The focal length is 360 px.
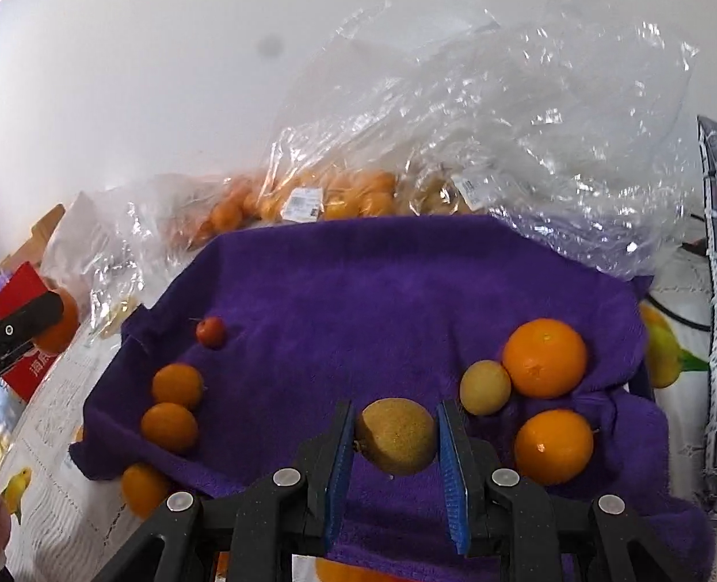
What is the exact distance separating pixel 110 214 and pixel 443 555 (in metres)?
0.42

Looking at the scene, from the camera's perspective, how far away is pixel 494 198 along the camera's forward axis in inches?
9.04

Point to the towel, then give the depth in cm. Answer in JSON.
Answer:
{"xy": [389, 297], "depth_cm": 23.8}

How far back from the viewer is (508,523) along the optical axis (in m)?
0.06

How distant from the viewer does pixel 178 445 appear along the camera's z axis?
16.8 cm

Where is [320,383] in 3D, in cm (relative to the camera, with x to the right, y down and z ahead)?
(-2.2, 5.2, 19.7)

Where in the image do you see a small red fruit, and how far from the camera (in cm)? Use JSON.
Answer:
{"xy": [211, 332], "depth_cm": 24.1}

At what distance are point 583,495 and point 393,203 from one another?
0.900ft

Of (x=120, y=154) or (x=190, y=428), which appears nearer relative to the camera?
(x=190, y=428)

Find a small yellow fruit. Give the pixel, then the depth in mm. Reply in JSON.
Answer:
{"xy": [484, 387], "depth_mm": 145}

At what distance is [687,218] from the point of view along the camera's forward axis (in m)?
0.14

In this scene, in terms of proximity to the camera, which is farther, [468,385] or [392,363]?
[392,363]

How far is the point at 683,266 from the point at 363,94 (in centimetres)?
32.9

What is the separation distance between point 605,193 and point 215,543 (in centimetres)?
26.3

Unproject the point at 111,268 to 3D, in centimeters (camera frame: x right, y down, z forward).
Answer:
(-30.3, -3.4, 35.7)

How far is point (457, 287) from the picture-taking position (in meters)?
0.23

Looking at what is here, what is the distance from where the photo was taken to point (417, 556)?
8.9cm

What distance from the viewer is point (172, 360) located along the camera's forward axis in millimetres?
250

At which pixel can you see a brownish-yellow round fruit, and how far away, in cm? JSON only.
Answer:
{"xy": [398, 436], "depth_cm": 9.9}

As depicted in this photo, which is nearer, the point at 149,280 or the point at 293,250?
the point at 293,250

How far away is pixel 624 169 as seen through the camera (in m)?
0.17
